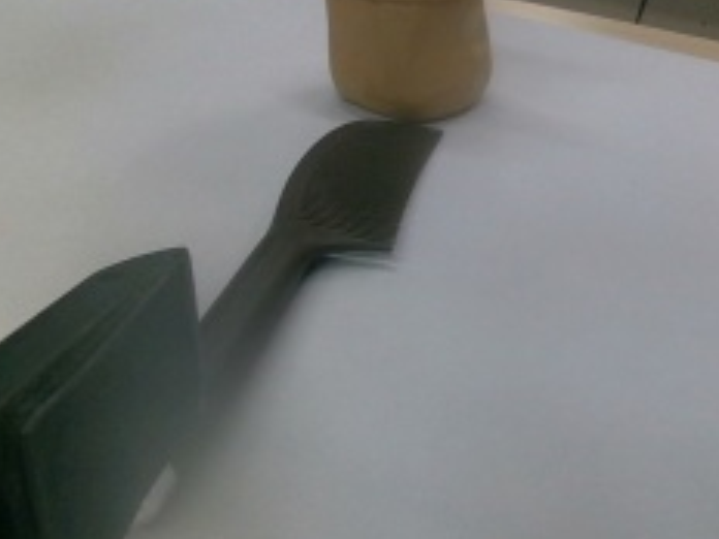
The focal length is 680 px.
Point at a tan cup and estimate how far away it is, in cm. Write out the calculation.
Position in the image: (404, 26)
Edges: (326, 0), (481, 0)
Apparent span = 481 − 326 = 155 px
True span ≈ 7.4 cm
Distance from the camera = focal length × true span / apparent span = 680 × 7.4 / 155 = 32.5 cm
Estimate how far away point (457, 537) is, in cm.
15.8
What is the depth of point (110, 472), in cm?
6.8
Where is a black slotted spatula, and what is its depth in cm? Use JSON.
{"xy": [317, 227], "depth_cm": 24.5}
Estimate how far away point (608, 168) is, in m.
0.300
